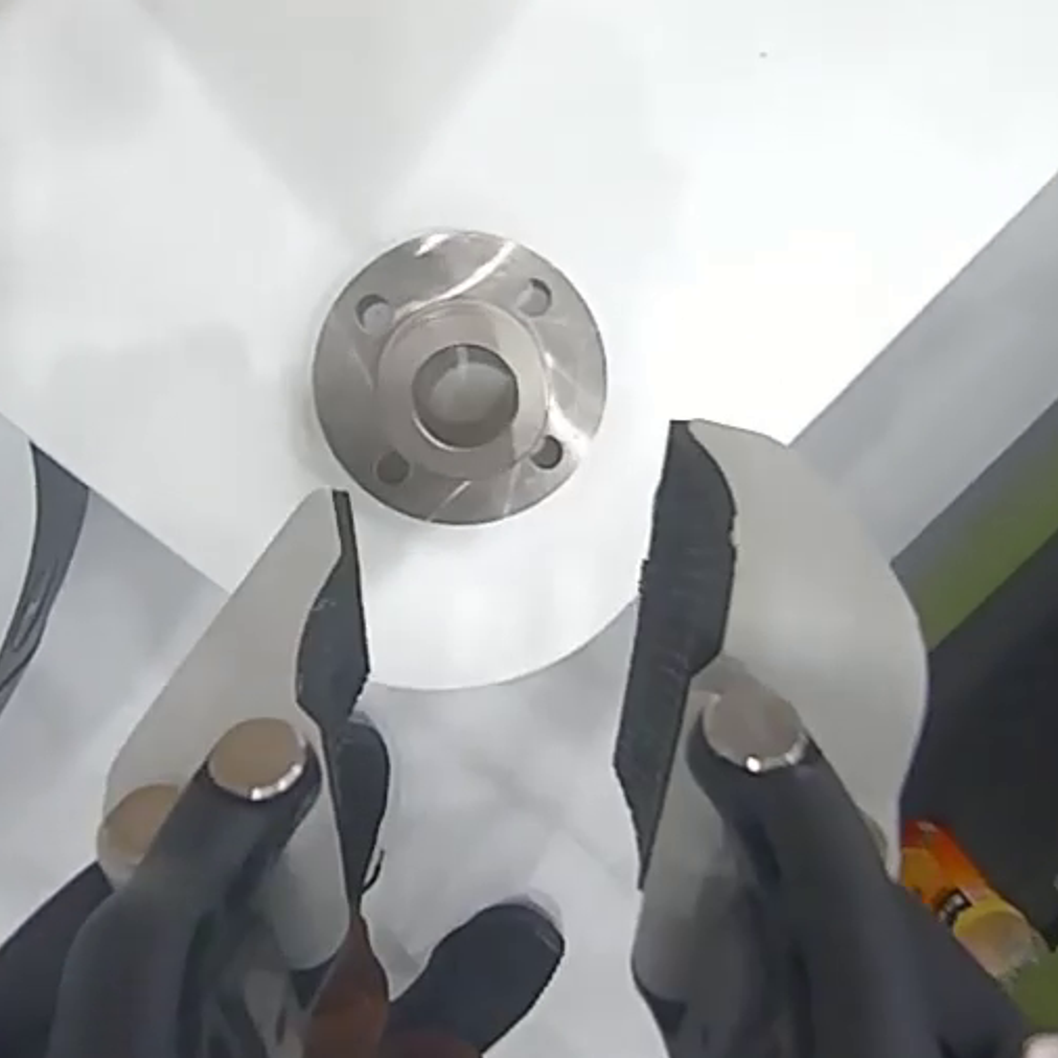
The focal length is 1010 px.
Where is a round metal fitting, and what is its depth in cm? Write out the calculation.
Position in the image: (456, 364)
Endpoints: (363, 268), (556, 488)
Size in pixels = sqrt((556 - 363)**2 + (488 - 268)**2) = 293 px
True size ~ 5.6 cm
Distance = focal length * true size / size in pixels = 1010 * 5.6 / 293 = 19.3 cm
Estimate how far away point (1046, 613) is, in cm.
76.7
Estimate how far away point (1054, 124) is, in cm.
18.9
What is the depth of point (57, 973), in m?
0.078
